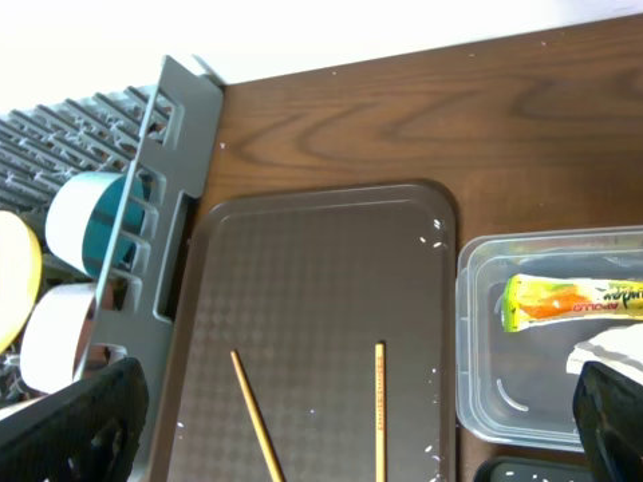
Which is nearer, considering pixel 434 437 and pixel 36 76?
pixel 434 437

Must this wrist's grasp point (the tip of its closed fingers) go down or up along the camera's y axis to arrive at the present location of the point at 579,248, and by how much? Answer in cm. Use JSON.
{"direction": "up", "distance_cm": 2.8}

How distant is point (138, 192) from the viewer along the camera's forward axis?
470 mm

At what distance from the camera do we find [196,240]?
0.521 metres

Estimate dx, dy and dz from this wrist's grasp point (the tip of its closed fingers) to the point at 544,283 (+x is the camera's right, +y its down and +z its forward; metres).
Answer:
(0.168, -0.001, 0.233)

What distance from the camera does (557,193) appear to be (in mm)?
376

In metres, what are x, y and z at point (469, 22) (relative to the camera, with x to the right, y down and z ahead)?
(0.156, -0.231, 0.444)

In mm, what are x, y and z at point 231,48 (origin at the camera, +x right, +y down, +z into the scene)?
(-107, -230, 528)

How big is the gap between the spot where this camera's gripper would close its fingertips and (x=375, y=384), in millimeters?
310

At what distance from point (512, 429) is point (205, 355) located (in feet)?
1.006

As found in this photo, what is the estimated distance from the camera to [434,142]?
44.3 cm

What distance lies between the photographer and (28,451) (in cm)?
6.8

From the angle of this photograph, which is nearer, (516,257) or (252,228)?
(516,257)

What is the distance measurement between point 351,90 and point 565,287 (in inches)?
12.71

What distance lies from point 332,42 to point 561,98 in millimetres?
255

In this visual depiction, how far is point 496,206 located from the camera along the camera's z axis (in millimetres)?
395

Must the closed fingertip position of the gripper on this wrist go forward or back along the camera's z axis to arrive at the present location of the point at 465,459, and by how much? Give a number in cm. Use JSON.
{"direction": "forward", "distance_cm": 24.6}

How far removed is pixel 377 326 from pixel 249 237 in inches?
7.12

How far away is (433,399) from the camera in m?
0.363

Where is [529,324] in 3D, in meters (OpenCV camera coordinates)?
(0.166, 0.067, 0.333)

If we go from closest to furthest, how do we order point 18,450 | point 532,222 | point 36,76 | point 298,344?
point 18,450, point 532,222, point 298,344, point 36,76

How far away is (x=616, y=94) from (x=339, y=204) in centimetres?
28.5

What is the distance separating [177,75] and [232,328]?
0.300 metres

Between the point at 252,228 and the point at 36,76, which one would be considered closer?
the point at 252,228

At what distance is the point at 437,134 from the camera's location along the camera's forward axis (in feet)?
1.460

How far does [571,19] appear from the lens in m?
0.419

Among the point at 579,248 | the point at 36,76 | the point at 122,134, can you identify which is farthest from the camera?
the point at 36,76
